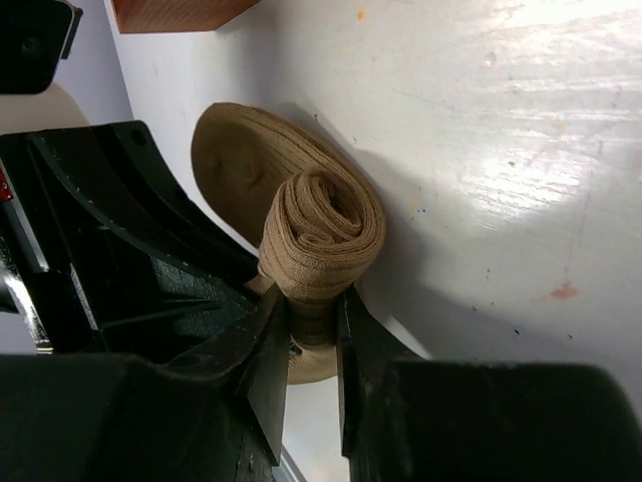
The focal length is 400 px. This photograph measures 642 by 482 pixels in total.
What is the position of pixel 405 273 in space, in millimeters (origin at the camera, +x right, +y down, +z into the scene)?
(26, 12, 132)

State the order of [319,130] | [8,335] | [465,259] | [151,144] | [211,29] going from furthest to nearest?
[8,335]
[211,29]
[151,144]
[319,130]
[465,259]

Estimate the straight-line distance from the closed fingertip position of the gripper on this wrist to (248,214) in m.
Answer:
0.058

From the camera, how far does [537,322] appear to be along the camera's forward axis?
0.094 m

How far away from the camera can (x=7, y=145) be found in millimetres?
133

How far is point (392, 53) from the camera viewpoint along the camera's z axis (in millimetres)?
109

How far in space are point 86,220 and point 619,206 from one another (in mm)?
167

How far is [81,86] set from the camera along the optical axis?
0.549 meters

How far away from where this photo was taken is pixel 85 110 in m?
0.560

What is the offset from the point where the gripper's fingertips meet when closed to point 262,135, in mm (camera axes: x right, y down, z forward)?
(-21, -60, 8)

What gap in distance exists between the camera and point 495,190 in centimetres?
9.3

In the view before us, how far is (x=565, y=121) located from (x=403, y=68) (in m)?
0.047

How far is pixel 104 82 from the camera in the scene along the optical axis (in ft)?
1.844

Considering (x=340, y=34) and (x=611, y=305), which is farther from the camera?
(x=340, y=34)

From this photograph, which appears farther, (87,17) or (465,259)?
(87,17)

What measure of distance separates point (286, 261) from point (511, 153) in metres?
0.071

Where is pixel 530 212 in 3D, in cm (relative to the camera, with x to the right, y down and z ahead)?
(4.5, -0.6, 8.7)

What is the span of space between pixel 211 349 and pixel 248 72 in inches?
6.05

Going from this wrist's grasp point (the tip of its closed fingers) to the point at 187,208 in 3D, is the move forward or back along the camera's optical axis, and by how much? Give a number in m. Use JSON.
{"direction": "forward", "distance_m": 0.023}

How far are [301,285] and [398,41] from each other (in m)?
0.075

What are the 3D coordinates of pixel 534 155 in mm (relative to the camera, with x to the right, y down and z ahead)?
(43, -18, 83)

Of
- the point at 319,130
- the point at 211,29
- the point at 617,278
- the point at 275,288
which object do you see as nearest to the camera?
the point at 617,278

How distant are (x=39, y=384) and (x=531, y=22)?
0.308 ft

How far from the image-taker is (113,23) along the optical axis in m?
0.496

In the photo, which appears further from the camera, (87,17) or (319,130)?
(87,17)

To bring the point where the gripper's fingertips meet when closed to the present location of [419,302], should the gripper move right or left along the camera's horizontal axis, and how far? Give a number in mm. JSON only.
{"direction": "right", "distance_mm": 35}

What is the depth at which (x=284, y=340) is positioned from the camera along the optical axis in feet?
0.284
